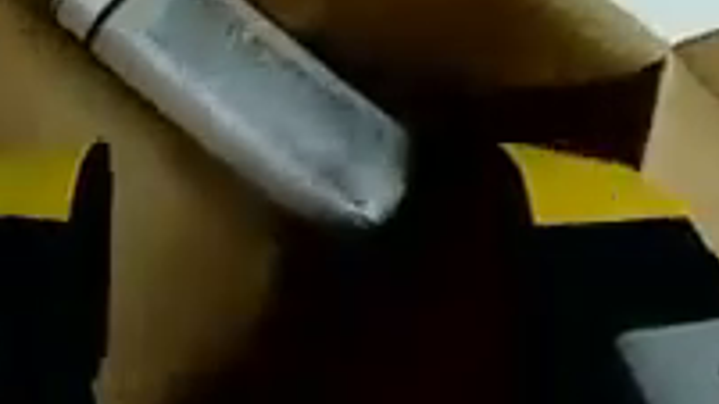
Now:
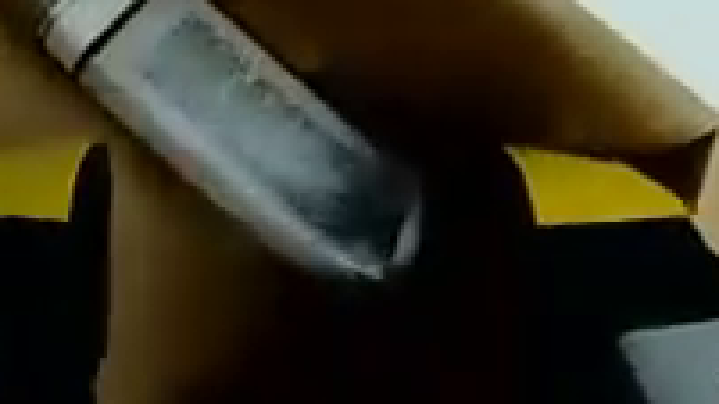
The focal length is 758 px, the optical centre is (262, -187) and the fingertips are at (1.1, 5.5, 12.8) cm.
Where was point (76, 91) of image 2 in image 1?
[88, 58]
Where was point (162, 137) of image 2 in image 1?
[166, 94]
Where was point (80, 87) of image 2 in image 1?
[91, 54]
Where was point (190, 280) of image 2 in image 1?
[193, 237]
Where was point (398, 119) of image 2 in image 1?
[382, 70]
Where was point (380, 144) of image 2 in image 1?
[368, 98]
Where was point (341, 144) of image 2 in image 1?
[332, 95]
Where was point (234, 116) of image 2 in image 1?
[233, 71]
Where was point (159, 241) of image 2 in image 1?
[162, 199]
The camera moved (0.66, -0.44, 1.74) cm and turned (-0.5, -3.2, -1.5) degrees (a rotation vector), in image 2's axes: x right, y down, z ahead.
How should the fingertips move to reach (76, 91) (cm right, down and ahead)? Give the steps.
Match in image 1: (88, 58)
Lens distortion: noticeable, but triangulation still works here
Without the rotation = (88, 58) rotated by (0.5, 3.2, 1.5) degrees = (126, 44)
Shift in x = 126 - 76 = 50 px
Pixels from centre = 126 - 262 = -136 px
Depth = (focal length × move right - pixels from centre × move ahead) / shift = (758 × 0.66 - (-136) × 1.74) / 50 = (500.28 - (-236.64)) / 50 = 736.92 / 50 = 14.7 cm
Right of the camera ≈ -3.9 cm
Down from the camera ≈ 5.8 cm
From the fingertips = (right, down, depth) - fingertips = (-3.9, 5.8, 14.7) - (1.1, 5.5, 12.8) = (-5.0, 0.3, 1.9) cm
Would the fingertips close on that exact spot? no
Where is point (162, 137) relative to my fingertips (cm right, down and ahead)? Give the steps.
Match in image 1: (166, 94)
Lens distortion: too large to triangulate
Depth ≈ 13.6 cm
Right of the camera ≈ -1.9 cm
Down from the camera ≈ 6.3 cm
From the fingertips = (right, down, depth) - fingertips = (-1.9, 6.3, 13.6) - (1.1, 5.5, 12.8) = (-3.0, 0.8, 0.8) cm
Would the fingertips close on that exact spot? maybe
